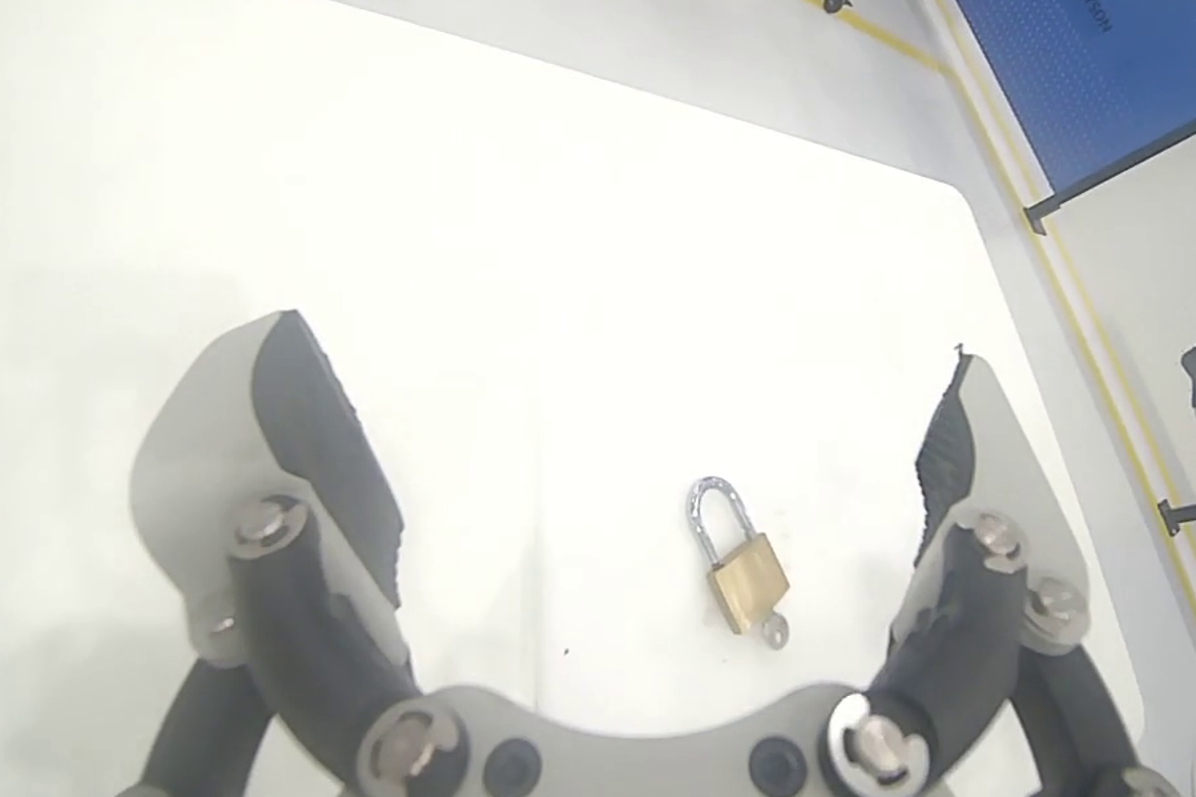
> How long is it, the lock near [745, 580]?
A. 5.4 cm
B. 9.9 cm
B. 9.9 cm
> If I'm looking through this camera, how far away is the lock near [745, 580]?
A. 65.5 cm
B. 33.6 cm
C. 127.8 cm
D. 17.2 cm
B. 33.6 cm
